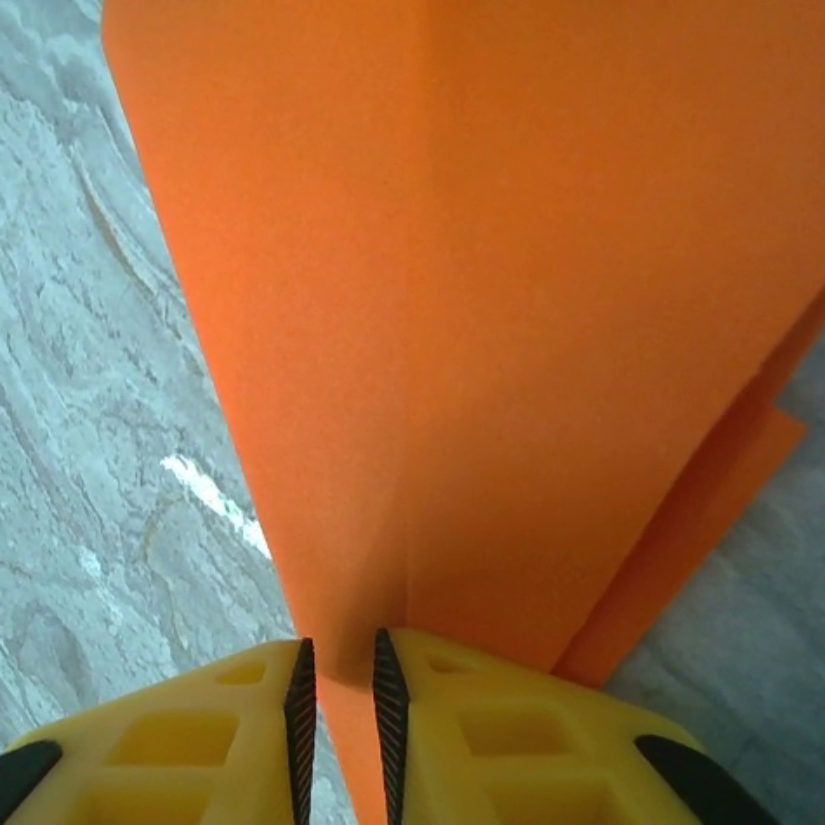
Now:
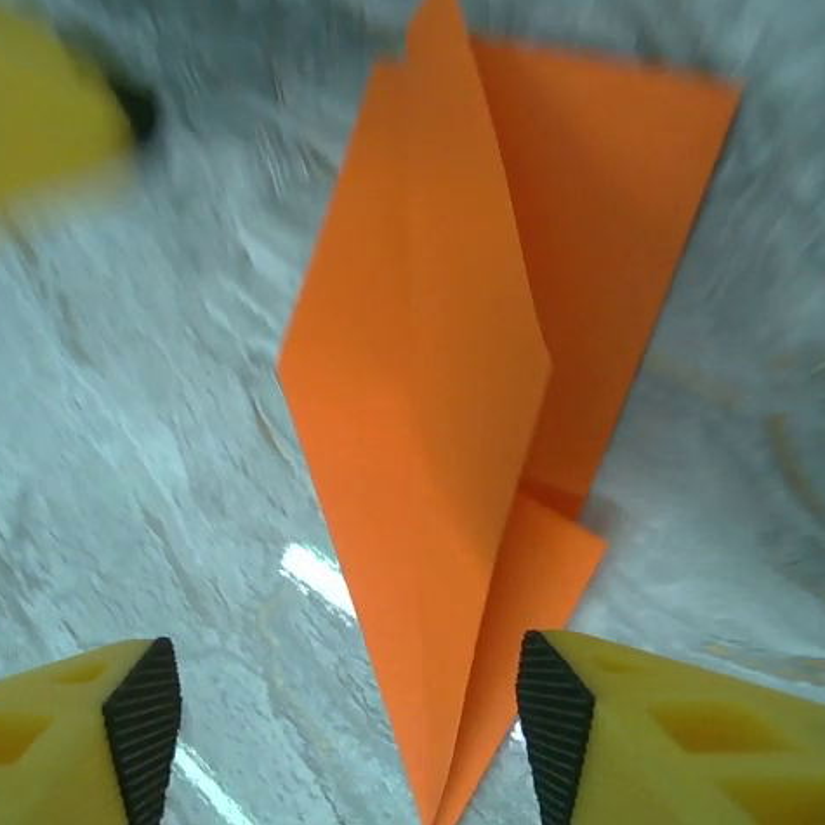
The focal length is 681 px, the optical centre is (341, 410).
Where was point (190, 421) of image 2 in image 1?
[2, 217]
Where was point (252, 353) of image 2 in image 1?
[64, 73]
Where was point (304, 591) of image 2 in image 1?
[199, 513]
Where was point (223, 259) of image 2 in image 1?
out of view
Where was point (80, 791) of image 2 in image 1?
on the gripper
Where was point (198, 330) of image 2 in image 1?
out of view
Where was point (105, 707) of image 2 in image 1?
on the gripper
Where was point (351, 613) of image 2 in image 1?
[271, 560]
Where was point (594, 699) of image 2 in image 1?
on the gripper
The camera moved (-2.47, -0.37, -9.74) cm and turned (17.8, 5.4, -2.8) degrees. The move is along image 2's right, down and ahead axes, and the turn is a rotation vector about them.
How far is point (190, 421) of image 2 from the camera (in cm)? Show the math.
In image 1: (2, 217)
Lens distortion: small
Corrected for the turn = (2, 217) rotated by (-17.8, -5.4, 2.8) degrees = (-61, 412)
Shift in x = -61 - 190 = -251 px
Pixels from centre = -61 - 341 = -402 px
Depth = (focal length · move right - pixels from centre · move ahead) / shift = (681 · (-2.47) - (-402) · (-9.74)) / (-251) = (-1682.07 - 3915.48) / (-251) = -5597.55 / (-251) = 22.3 cm
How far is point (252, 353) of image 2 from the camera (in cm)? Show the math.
In image 1: (64, 73)
Lens distortion: small
Corrected for the turn = (64, 73) rotated by (-17.8, -5.4, 2.8) degrees = (29, 286)
Shift in x = 29 - 252 = -223 px
Pixels from centre = 29 - 341 = -312 px
Depth = (focal length · move right - pixels from centre · move ahead) / shift = (681 · (-2.47) - (-312) · (-9.74)) / (-223) = (-1682.07 - 3038.88) / (-223) = -4720.95 / (-223) = 21.2 cm
